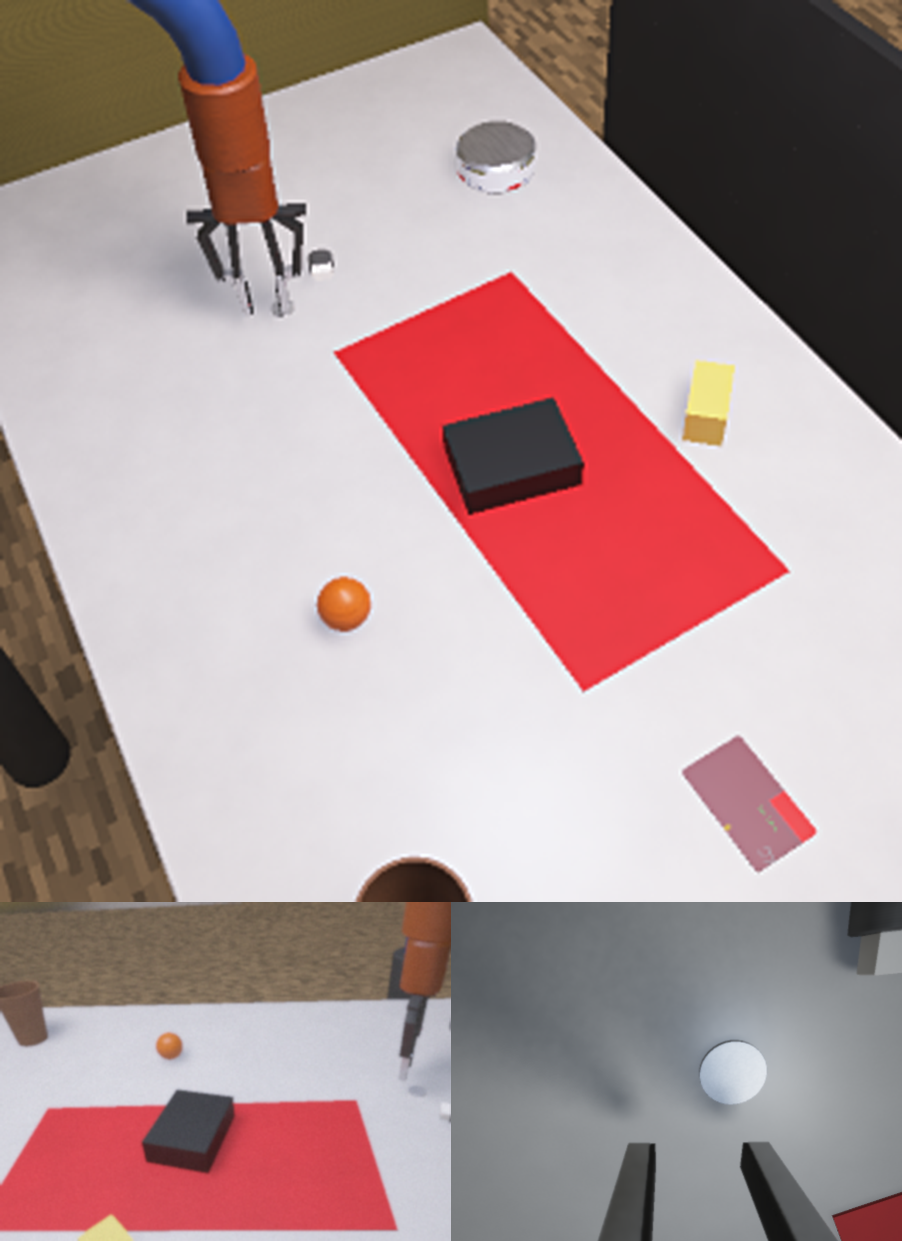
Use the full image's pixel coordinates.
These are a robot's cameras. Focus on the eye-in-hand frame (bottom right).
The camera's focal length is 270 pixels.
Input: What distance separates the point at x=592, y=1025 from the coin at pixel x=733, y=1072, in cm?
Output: 4.9 centimeters
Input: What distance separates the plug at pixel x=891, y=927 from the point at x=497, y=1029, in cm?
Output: 11.3 centimeters
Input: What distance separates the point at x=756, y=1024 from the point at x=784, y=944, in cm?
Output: 2.4 centimeters
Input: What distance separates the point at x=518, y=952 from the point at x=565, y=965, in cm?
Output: 1.4 centimeters
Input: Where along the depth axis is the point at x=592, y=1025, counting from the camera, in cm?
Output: 8.8 centimeters
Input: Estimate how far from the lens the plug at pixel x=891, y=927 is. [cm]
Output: 6.5 centimeters
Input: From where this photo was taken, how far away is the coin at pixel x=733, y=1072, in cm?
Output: 9.2 centimeters
